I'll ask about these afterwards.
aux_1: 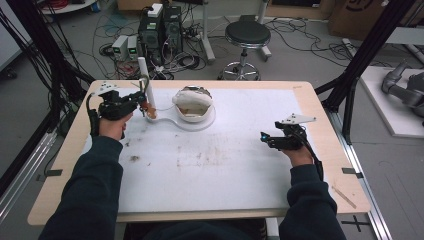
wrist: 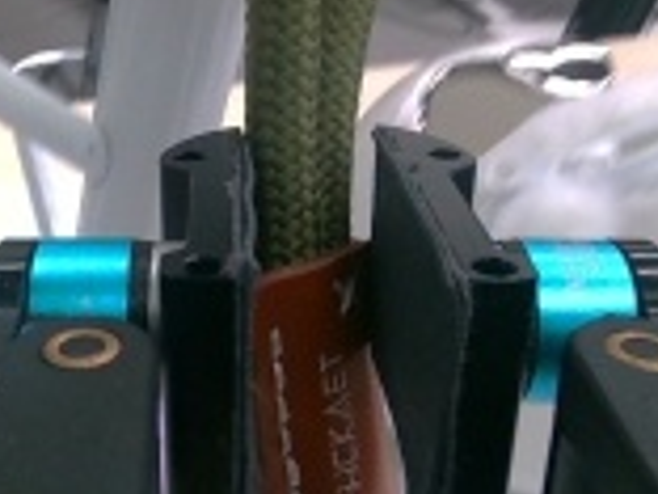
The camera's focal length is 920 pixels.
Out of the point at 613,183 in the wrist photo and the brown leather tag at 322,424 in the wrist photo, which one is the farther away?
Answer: the point at 613,183 in the wrist photo
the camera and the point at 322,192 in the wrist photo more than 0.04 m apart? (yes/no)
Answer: yes
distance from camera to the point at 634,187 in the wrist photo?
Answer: 0.196 m
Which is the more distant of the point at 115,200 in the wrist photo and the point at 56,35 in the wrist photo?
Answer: the point at 56,35 in the wrist photo
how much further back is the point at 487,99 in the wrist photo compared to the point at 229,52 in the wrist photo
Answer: 0.119 m
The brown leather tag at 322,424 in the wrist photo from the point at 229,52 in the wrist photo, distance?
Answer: 0.058 m
